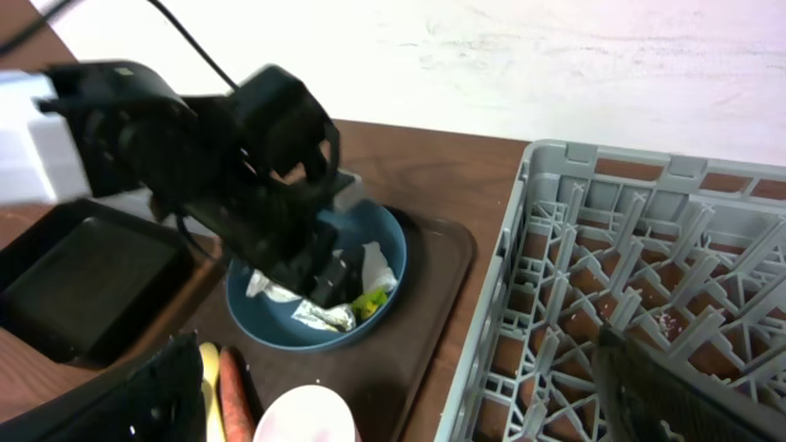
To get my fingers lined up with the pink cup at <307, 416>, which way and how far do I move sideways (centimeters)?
left by 6.2
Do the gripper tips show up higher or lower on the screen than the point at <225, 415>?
higher
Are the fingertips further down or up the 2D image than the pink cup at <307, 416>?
up
